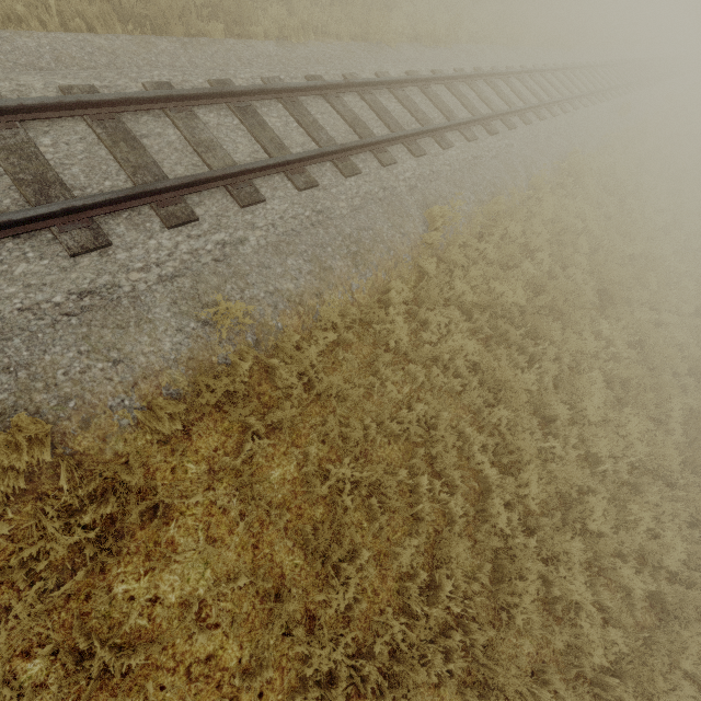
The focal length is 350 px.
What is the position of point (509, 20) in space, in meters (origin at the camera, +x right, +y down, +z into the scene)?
(7.13, -14.78, 15.69)

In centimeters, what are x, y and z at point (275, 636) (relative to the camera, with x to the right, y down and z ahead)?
(-79, 300, 367)

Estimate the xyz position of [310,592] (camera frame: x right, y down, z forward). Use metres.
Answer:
(-0.45, 2.73, 3.97)

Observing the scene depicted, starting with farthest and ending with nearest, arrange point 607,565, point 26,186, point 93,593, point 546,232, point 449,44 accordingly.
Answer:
1. point 449,44
2. point 546,232
3. point 607,565
4. point 26,186
5. point 93,593

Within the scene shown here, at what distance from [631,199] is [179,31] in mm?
14373

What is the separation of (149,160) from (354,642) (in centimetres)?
644

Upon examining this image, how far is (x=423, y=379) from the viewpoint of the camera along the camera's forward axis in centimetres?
568

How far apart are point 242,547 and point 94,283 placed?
10.9 ft

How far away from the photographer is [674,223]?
1295 centimetres

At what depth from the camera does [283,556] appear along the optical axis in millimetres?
4004

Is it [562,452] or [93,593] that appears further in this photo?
[562,452]

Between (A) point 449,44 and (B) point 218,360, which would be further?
(A) point 449,44

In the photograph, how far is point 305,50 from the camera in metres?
7.90

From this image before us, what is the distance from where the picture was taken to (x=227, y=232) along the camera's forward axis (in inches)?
187

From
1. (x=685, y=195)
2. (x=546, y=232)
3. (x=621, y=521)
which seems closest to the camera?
(x=621, y=521)

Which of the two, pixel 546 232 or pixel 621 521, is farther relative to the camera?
pixel 546 232

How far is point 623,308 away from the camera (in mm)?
9453

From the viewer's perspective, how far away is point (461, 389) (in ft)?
19.0

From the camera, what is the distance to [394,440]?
17.0ft

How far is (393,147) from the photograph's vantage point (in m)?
7.29

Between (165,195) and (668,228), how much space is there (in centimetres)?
1679

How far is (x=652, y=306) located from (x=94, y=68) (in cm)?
1371

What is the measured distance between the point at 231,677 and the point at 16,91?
714 centimetres
